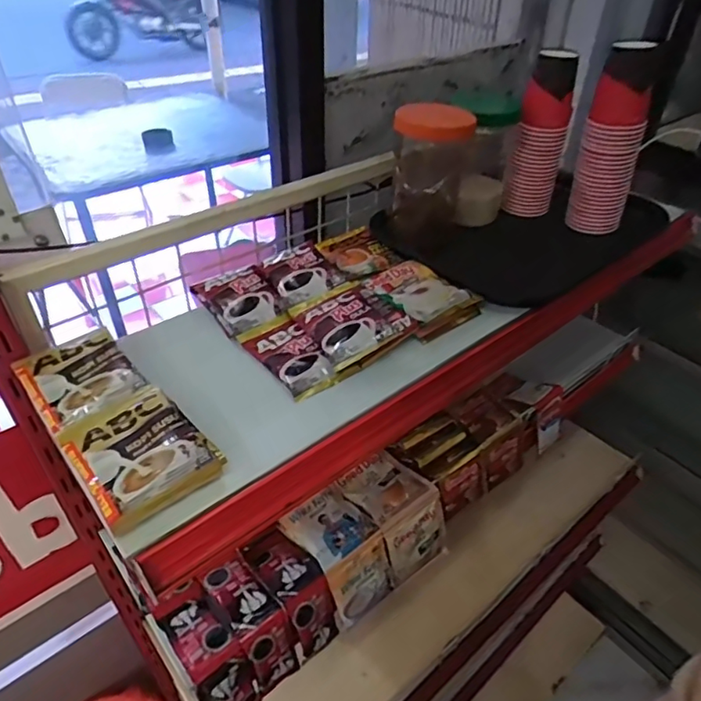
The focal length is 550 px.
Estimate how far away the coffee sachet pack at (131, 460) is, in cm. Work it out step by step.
Opposite edges: (88, 498), (200, 431)
Real span: about 10.2 cm
Span in pixels = sqrt((200 - 88)^2 + (498 - 431)^2) = 131 px
Distance from the camera = focal length * real span / span in pixels = 550 * 10.2 / 131 = 42.8 cm
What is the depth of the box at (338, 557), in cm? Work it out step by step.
Opposite edges: (310, 498), (375, 604)
Real span: about 14.8 cm
Span in pixels = sqrt((375 - 310)^2 + (604 - 498)^2) = 124 px
Distance from the camera = focal length * real span / span in pixels = 550 * 14.8 / 124 = 65.6 cm
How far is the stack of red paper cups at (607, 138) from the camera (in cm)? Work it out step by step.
Opposite edges: (635, 40), (592, 235)
Real span: about 25.3 cm
Span in pixels = sqrt((635 - 592)^2 + (235 - 40)^2) = 200 px
Distance from the camera = focal length * real span / span in pixels = 550 * 25.3 / 200 = 69.6 cm
